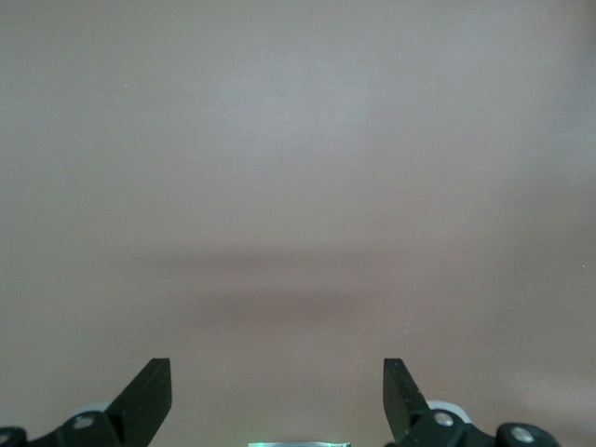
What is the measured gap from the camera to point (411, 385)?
0.407 feet

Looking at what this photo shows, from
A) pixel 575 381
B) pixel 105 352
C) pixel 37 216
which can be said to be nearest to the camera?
pixel 37 216

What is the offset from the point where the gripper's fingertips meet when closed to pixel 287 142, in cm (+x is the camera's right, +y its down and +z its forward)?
(-1.2, -20.0, 41.8)

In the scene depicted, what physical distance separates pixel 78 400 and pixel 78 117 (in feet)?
1.632

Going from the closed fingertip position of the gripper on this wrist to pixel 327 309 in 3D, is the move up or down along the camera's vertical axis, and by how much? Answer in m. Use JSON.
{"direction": "down", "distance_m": 0.083}

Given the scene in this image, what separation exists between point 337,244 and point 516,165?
332mm

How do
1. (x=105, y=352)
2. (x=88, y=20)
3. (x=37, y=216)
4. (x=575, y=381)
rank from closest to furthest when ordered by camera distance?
1. (x=88, y=20)
2. (x=37, y=216)
3. (x=105, y=352)
4. (x=575, y=381)

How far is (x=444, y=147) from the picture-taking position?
597mm

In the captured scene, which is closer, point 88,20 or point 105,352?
point 88,20

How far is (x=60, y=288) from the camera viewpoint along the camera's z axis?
608 millimetres

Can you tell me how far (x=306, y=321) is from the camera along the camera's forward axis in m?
0.642

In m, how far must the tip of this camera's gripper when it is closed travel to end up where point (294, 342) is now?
0.506

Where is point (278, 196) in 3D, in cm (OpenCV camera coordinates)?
(-3.6, -5.1, 59.8)

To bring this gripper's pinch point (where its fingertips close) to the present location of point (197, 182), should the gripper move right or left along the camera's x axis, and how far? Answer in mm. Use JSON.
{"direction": "left", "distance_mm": 157}

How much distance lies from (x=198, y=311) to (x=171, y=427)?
0.788 feet

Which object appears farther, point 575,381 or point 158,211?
point 575,381

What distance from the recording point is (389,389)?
15.7cm

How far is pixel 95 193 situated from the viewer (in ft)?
1.911

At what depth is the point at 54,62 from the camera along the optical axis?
1.782 feet

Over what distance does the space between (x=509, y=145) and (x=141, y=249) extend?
2.110ft

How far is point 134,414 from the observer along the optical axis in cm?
11.9

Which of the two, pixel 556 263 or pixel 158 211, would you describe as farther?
pixel 556 263

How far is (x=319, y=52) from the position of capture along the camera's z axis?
56.0cm

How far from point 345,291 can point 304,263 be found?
0.090 metres

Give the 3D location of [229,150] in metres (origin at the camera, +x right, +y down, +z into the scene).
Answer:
(-0.115, -0.124, 0.581)

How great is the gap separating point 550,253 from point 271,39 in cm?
60.5

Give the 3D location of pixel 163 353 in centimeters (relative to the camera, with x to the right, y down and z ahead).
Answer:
(-24.5, 22.4, 64.0)
